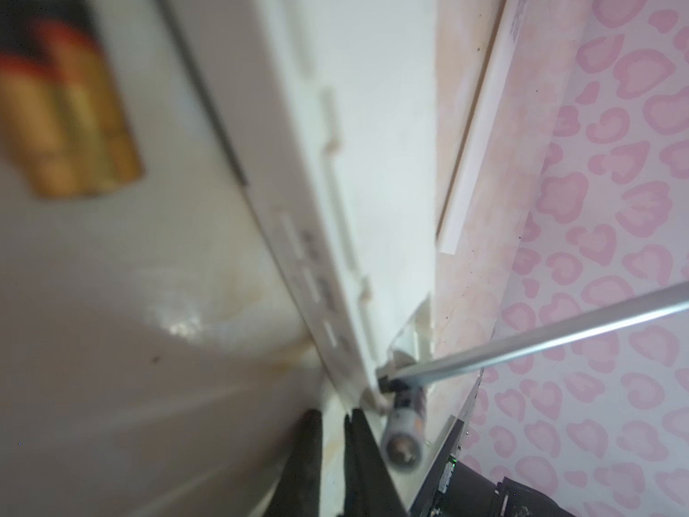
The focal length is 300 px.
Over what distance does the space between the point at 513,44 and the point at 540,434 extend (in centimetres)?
72.6

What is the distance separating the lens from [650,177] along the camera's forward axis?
53.4 cm

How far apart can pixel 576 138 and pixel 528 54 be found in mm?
479

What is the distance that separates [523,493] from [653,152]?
0.55 meters

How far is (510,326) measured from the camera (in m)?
0.66

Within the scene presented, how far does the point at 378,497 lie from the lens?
6.2 centimetres

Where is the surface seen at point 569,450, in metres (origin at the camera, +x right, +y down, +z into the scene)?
(0.440, 0.351, 0.616)

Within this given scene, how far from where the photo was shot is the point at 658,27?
51.4 centimetres

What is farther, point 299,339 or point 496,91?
point 496,91

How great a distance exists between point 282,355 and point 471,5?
0.429 feet

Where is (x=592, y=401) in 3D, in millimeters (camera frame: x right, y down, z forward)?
(466, 250, 594)

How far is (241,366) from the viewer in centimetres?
6.4

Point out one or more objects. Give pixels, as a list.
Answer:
- open remote [346,180]

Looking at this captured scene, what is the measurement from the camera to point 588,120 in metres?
0.57

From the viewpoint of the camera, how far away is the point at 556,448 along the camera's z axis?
62.7 cm

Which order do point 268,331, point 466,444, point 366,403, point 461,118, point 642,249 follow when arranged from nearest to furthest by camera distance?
point 268,331 → point 366,403 → point 461,118 → point 642,249 → point 466,444

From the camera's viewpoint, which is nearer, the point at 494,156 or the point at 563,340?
the point at 563,340

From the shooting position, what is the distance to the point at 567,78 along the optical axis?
1.637 ft
